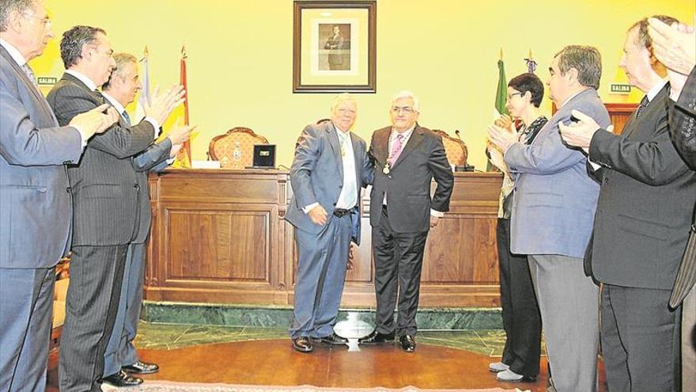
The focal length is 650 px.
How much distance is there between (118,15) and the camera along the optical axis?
620 cm

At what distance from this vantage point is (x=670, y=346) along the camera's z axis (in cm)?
200

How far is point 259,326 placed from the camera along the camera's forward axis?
4539 millimetres

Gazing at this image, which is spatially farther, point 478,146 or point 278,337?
point 478,146

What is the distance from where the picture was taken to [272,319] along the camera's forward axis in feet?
14.9

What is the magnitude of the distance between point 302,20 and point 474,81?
1712 mm

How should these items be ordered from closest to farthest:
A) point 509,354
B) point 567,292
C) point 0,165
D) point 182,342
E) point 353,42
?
1. point 0,165
2. point 567,292
3. point 509,354
4. point 182,342
5. point 353,42

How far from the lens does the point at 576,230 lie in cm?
252

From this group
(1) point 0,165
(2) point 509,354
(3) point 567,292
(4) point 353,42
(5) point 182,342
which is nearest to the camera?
(1) point 0,165

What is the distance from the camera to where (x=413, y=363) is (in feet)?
12.0

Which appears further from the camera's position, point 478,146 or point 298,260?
point 478,146

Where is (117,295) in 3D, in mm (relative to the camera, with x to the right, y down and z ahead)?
(-1009, 436, 2848)

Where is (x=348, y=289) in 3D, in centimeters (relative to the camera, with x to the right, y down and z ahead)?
(0, 66, 457)

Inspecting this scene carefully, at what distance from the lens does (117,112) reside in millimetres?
2898

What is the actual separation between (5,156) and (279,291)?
2721mm

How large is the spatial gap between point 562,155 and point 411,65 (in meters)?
3.77

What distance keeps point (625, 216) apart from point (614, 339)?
0.43m

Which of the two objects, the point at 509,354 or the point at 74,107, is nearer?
the point at 74,107

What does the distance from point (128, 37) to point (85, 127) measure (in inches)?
169

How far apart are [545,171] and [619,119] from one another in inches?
162

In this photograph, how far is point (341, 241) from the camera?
161 inches

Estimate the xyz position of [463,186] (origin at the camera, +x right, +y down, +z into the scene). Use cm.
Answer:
(81, -7, 456)

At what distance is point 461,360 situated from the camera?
373cm
